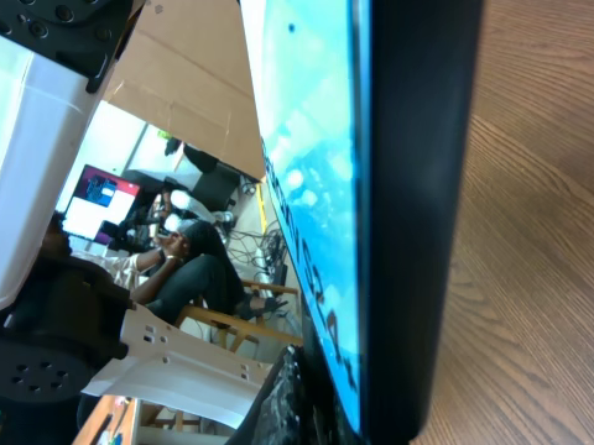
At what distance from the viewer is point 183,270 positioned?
5.845 feet

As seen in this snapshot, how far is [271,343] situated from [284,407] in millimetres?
2055

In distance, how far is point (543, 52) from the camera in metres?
0.505

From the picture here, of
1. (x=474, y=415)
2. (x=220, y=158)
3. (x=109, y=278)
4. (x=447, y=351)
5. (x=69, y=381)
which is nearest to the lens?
(x=69, y=381)

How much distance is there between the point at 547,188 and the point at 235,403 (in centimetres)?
40.2

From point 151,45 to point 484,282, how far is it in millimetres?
657

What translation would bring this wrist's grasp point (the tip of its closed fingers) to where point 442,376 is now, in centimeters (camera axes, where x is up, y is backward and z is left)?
(-14.7, -36.5, -16.4)

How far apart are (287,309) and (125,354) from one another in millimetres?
1964

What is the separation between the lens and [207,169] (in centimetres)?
326.1

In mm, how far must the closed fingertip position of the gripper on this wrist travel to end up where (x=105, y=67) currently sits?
178

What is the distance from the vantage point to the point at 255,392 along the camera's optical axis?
38.5 cm

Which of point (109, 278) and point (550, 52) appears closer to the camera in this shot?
point (109, 278)

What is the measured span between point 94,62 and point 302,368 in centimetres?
18.3

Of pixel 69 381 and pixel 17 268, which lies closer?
pixel 17 268

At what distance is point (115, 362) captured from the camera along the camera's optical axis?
1.037 ft

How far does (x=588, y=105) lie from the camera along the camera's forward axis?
424mm

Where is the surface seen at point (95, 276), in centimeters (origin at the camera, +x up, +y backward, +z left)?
(-4.4, -34.1, 16.3)

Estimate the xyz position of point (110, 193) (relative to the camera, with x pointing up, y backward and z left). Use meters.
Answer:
(0.182, -2.593, 1.152)

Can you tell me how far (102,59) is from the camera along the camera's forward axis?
0.195m

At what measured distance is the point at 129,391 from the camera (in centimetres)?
33.6

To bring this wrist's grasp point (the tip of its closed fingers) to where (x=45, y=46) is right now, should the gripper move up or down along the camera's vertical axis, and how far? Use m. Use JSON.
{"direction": "up", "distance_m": 0.114}

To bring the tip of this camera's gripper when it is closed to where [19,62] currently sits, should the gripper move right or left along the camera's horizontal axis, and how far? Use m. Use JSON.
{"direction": "left", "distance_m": 0.136}

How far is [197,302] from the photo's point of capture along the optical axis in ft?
6.058

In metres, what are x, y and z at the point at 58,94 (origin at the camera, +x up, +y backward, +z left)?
(0.063, -0.205, 0.116)

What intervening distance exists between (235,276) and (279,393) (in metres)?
1.947

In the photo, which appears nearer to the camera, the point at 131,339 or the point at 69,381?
the point at 69,381

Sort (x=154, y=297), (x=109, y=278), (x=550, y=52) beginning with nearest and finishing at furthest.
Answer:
1. (x=109, y=278)
2. (x=550, y=52)
3. (x=154, y=297)
